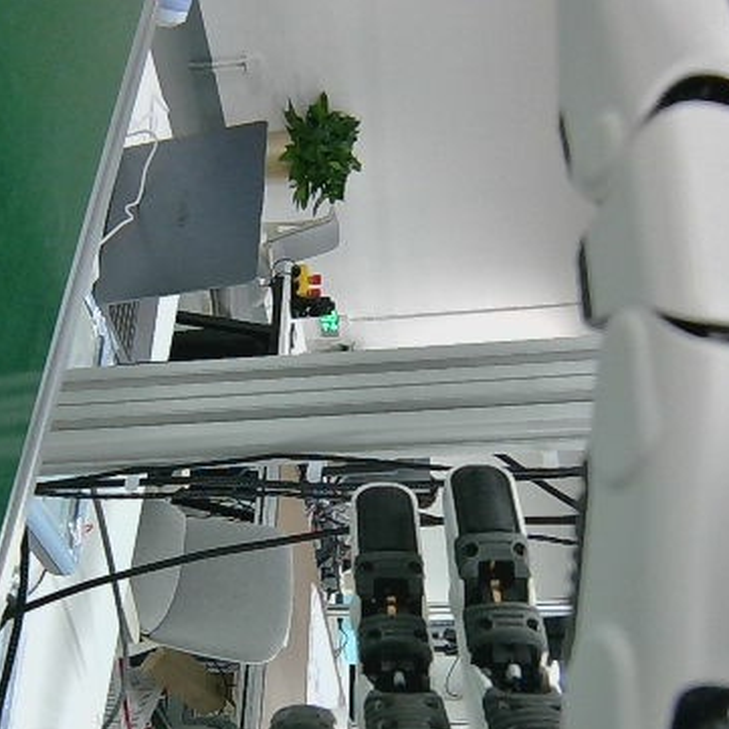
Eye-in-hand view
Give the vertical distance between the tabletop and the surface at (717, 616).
approximately 6.3 inches
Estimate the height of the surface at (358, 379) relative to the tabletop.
approximately 4.6 inches
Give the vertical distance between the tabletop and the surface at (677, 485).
approximately 6.3 inches
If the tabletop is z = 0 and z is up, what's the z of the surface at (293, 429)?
approximately 3.2 inches
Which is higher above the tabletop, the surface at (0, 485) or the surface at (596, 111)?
the surface at (596, 111)
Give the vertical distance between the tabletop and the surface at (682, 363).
approximately 6.3 inches
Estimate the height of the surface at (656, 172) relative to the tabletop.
approximately 6.3 inches
